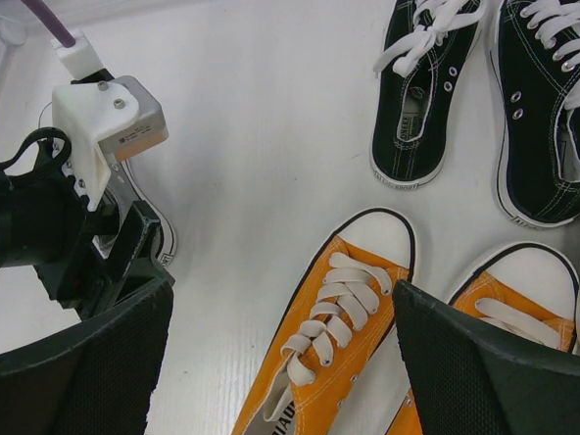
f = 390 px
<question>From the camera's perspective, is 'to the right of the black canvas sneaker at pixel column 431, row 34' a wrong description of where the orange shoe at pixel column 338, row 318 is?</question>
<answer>yes</answer>
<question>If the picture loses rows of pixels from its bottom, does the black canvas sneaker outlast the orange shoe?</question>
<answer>yes</answer>
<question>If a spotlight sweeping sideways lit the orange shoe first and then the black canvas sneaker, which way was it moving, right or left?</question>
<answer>right</answer>
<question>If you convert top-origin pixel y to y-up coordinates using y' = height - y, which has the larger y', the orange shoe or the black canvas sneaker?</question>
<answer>the black canvas sneaker</answer>
